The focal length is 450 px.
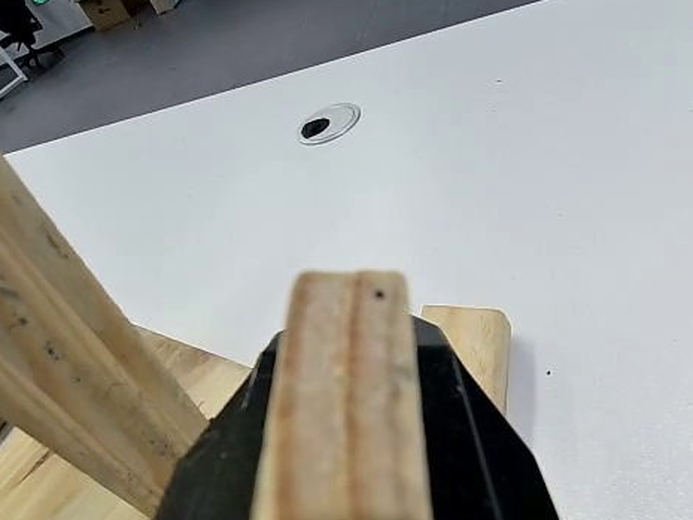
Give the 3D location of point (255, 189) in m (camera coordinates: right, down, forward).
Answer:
(-0.074, -0.057, 0.378)

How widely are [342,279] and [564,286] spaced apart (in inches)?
6.57

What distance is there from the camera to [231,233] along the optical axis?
34.7 centimetres

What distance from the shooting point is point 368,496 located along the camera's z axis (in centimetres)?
5.9

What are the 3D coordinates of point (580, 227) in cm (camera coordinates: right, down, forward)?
(12.0, -1.6, 23.5)

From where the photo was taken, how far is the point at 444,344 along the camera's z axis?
7.3cm

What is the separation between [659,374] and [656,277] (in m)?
0.049

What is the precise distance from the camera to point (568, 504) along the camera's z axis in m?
0.151

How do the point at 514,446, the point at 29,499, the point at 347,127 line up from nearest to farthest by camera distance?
1. the point at 514,446
2. the point at 29,499
3. the point at 347,127

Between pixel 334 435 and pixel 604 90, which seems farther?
pixel 604 90

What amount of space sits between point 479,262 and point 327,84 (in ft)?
0.971

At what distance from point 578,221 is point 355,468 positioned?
219 millimetres

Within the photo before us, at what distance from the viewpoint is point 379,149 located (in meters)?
0.354

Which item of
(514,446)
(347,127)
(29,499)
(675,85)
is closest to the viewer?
(514,446)

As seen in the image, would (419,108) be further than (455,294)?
Yes

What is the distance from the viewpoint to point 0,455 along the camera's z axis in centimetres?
21.9

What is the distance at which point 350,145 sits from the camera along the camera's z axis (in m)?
0.372

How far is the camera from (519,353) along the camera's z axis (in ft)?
0.647

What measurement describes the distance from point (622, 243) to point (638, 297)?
1.30 inches

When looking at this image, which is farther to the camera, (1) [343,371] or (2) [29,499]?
(2) [29,499]

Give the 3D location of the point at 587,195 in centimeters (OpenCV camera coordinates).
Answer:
(13.0, -3.4, 24.8)

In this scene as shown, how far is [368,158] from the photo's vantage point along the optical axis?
34.9 cm

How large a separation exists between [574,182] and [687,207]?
0.055 m
